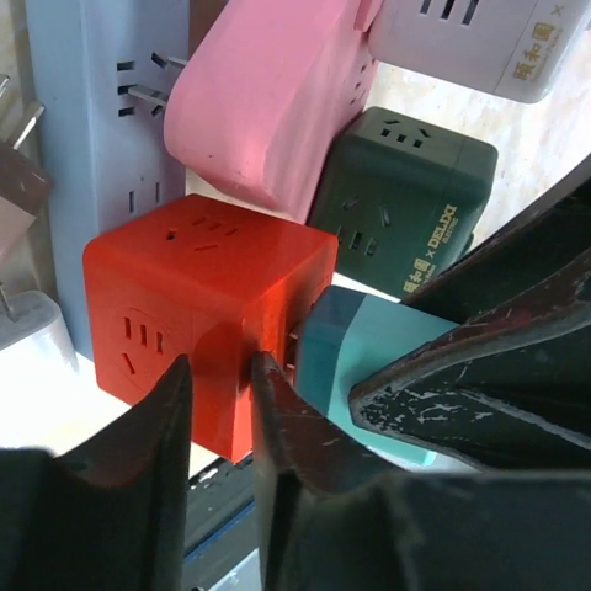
How far off is the white plug near (491,46) from the hand's fingertips? A rough figure will do.
about 125mm
